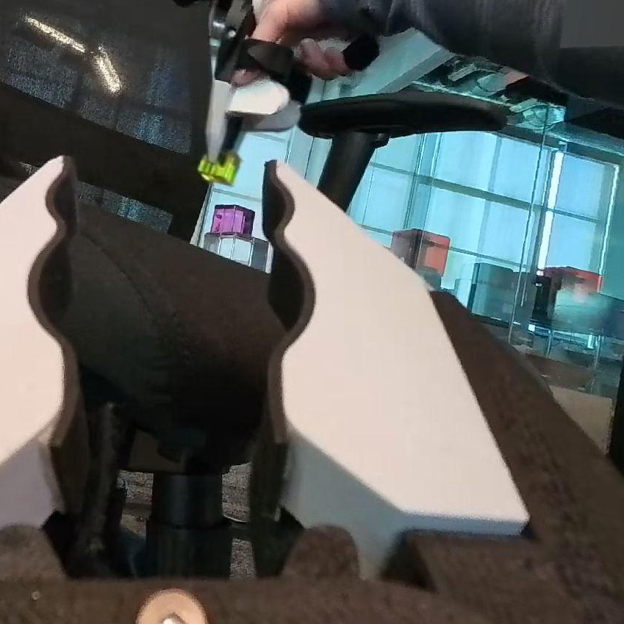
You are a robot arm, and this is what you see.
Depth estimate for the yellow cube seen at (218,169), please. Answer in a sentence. The yellow cube seen at (218,169) sits 46.3 centimeters from the camera.
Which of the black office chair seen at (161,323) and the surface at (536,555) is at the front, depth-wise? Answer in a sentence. Between the black office chair seen at (161,323) and the surface at (536,555), the lens is nearest to the surface at (536,555).
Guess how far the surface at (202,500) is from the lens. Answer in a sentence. From the viewpoint of this photo, the surface at (202,500) is 45.9 centimeters away.
